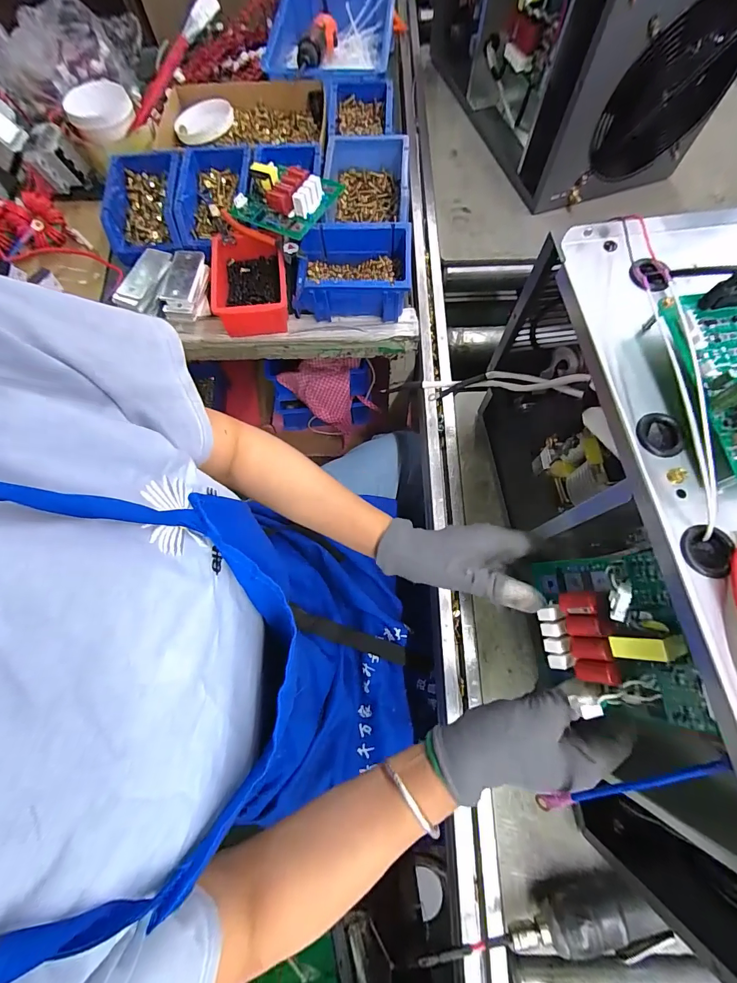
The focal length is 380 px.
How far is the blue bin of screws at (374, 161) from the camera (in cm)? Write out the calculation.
Edges: (401, 134), (401, 222)
Actual size: about 13.2 cm
Size in the image = 222 - 134 = 88 px
Depth = focal length * actual size / size in the image = 380 * 13.2 / 88 = 57.0 cm
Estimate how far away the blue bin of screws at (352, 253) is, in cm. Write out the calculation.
Edges: (296, 273), (411, 272)
Actual size: about 16.0 cm
Size in the image = sqrt((411 - 296)^2 + (273 - 272)^2) = 115 px
Depth = focal length * actual size / size in the image = 380 * 16.0 / 115 = 52.9 cm
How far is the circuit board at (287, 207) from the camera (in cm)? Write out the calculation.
Edges: (250, 167), (336, 201)
Actual size: about 12.7 cm
Size in the image = sqrt((336 - 250)^2 + (201 - 167)^2) = 92 px
Depth = focal length * actual size / size in the image = 380 * 12.7 / 92 = 52.5 cm
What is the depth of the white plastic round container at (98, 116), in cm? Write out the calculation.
Edges: (64, 112), (135, 112)
Actual size: about 10.9 cm
Size in the image = 135 - 64 = 71 px
Depth = focal length * actual size / size in the image = 380 * 10.9 / 71 = 58.3 cm
